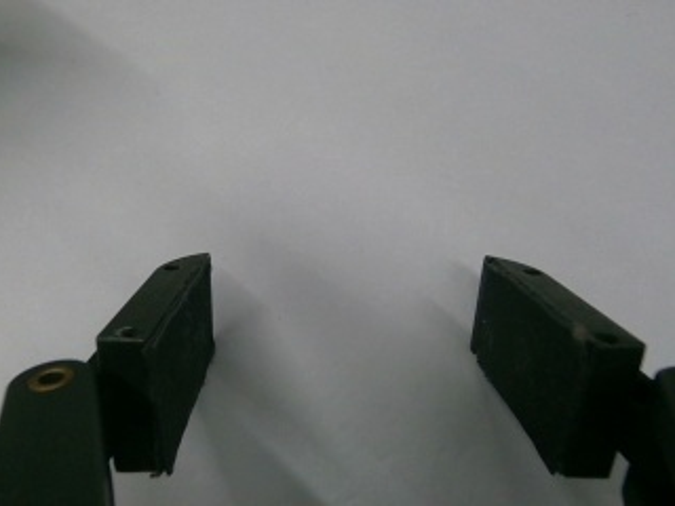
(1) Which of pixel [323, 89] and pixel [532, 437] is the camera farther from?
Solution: pixel [323, 89]
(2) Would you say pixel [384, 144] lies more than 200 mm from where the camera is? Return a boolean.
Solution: false
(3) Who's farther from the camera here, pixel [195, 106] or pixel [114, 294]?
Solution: pixel [195, 106]
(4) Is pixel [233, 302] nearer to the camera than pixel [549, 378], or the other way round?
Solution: pixel [549, 378]
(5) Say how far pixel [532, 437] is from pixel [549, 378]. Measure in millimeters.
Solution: 11
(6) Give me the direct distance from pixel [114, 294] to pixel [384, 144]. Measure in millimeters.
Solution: 87
